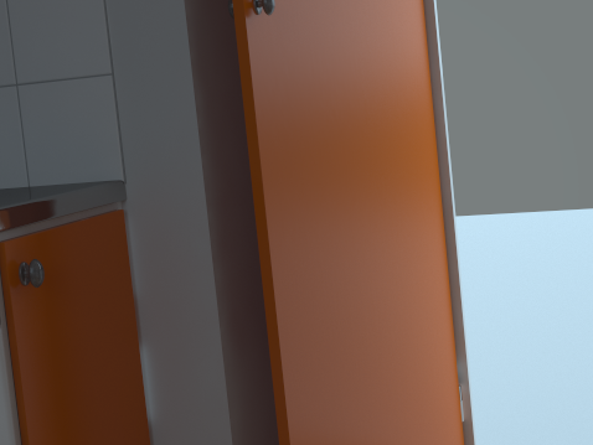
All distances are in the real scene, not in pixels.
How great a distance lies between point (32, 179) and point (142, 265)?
0.25 metres

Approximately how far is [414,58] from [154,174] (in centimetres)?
82

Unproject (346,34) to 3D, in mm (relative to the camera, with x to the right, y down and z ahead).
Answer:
(95, -358, 2072)

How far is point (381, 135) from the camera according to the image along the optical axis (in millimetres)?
2213

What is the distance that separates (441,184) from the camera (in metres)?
2.56

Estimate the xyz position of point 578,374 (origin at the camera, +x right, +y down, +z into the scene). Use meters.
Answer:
(1.88, 1.01, 7.34)

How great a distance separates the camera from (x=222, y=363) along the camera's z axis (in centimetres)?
183

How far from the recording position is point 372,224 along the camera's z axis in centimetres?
215

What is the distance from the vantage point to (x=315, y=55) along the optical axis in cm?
194

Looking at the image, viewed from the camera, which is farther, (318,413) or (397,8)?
(397,8)

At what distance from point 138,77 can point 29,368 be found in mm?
517

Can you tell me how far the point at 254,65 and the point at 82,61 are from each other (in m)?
0.31

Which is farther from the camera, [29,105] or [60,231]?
[29,105]

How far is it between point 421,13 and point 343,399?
3.11 ft

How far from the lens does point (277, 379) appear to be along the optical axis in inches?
70.2

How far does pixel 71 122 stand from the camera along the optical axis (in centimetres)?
186

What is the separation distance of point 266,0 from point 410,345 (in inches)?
35.1

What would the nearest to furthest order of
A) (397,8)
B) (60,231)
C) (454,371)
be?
(60,231)
(397,8)
(454,371)

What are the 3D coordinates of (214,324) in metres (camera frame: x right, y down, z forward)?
(-0.14, 0.17, 1.82)

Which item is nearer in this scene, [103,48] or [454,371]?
[103,48]

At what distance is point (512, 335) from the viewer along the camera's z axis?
8.60m

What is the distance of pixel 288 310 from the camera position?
1805 mm

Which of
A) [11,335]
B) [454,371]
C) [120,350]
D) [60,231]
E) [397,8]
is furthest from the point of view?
[454,371]
